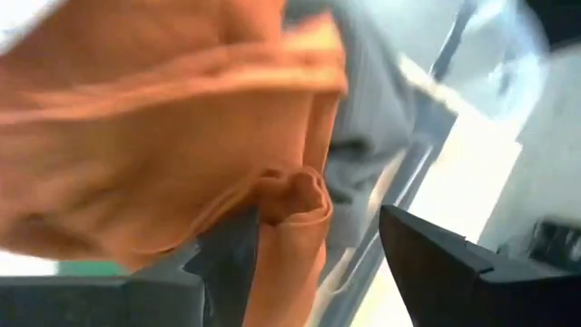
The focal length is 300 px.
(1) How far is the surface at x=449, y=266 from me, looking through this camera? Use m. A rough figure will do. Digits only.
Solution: 0.07
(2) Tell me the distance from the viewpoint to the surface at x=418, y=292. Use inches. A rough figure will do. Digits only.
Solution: 3
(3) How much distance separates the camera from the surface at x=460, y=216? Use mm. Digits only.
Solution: 336
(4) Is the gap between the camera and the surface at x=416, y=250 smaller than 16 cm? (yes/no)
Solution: yes
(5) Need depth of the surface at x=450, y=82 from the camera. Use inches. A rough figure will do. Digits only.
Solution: 13
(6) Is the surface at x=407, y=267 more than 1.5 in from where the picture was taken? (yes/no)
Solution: yes
